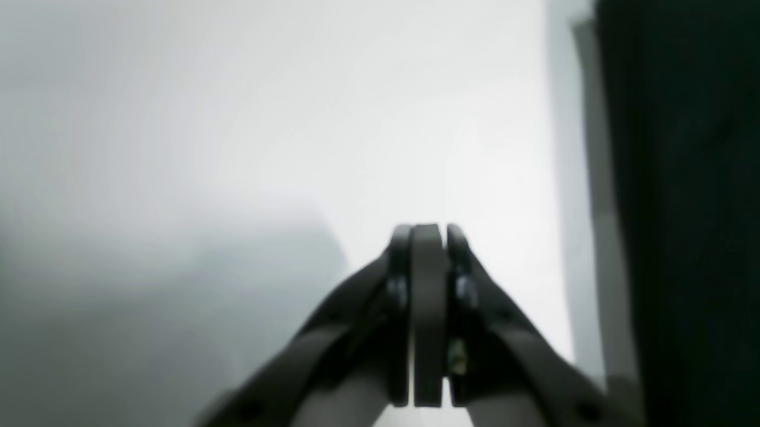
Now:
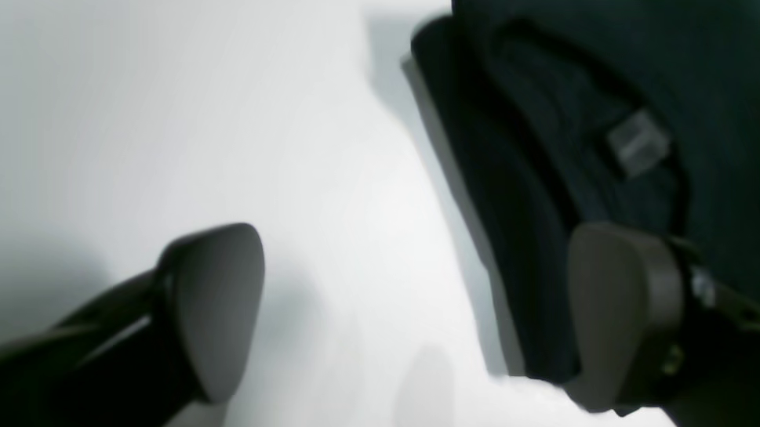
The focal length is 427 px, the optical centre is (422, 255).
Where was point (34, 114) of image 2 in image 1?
[197, 179]
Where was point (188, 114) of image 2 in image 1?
[359, 184]
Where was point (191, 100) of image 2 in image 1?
[363, 166]
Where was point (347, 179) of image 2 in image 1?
[541, 274]
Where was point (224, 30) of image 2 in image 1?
[404, 75]
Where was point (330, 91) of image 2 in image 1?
[528, 155]
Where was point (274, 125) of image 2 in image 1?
[457, 200]
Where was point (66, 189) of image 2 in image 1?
[226, 271]
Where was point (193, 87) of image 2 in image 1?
[366, 149]
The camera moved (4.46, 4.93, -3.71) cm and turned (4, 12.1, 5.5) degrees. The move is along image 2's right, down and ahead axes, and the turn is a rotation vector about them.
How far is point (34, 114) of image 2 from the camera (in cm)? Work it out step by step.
In image 1: (197, 179)
Lens distortion: small
With the camera's turn undone = (197, 179) rotated by (-4, -12.1, -5.5) degrees = (62, 230)
Shift in y = 230 - 114 = 116 px
Pixels from centre = 230 - 255 = -25 px
Depth = (focal length * move down - pixels from centre * move ahead) / shift = (427 * 4.93 - (-25) * (-3.71)) / 116 = (2105.11 - 92.75) / 116 = 2012.36 / 116 = 17.3 cm
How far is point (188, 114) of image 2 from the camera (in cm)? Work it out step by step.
In image 1: (359, 184)
Lens distortion: small
With the camera's turn undone = (359, 184) rotated by (-4, -12.1, -5.5) degrees = (258, 222)
Shift in y = 222 - 114 = 108 px
Pixels from centre = 222 - 255 = -33 px
Depth = (focal length * move down - pixels from centre * move ahead) / shift = (427 * 4.93 - (-33) * (-3.71)) / 108 = (2105.11 - 122.43) / 108 = 1982.68 / 108 = 18.4 cm
